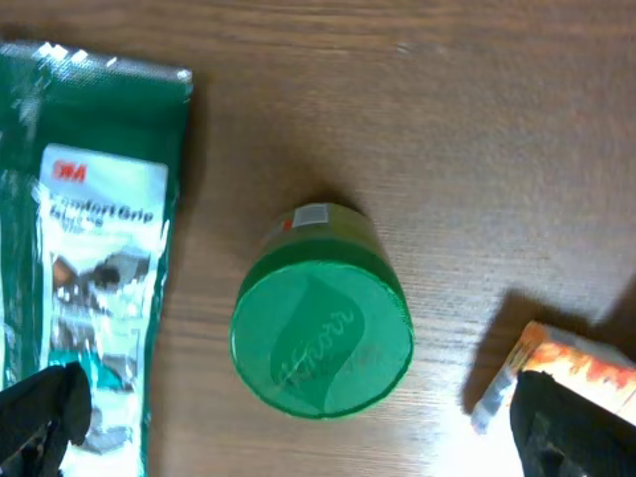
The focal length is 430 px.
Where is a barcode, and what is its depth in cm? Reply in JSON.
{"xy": [313, 213], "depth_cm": 19.6}
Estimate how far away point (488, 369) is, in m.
0.245
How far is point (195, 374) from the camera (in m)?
0.260
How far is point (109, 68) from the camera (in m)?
0.202
